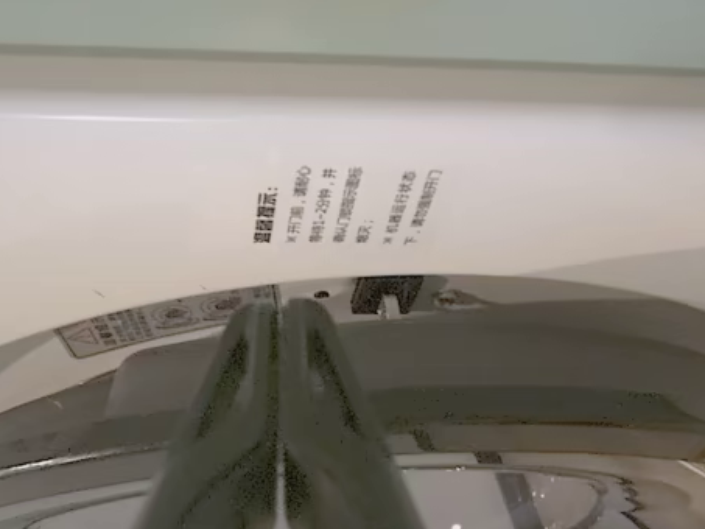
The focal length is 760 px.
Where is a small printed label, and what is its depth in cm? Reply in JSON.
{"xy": [333, 206], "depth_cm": 18.3}
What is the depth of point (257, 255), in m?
0.20
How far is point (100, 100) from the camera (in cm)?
15.3
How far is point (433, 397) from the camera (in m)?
0.18
